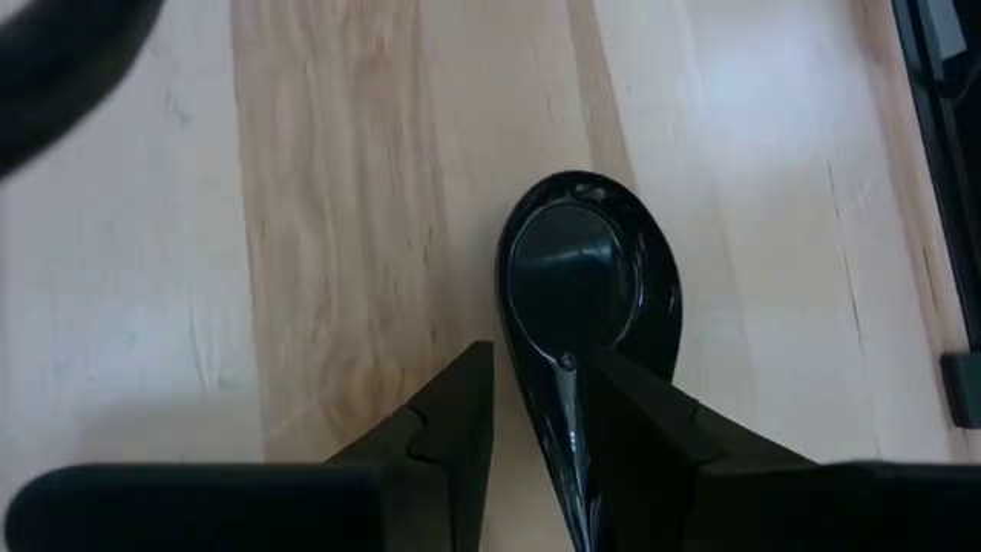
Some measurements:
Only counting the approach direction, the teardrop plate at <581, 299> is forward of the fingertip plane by 0.017 meters.
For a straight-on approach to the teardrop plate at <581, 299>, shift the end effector 0.011 meters to the right and 0.009 meters up.
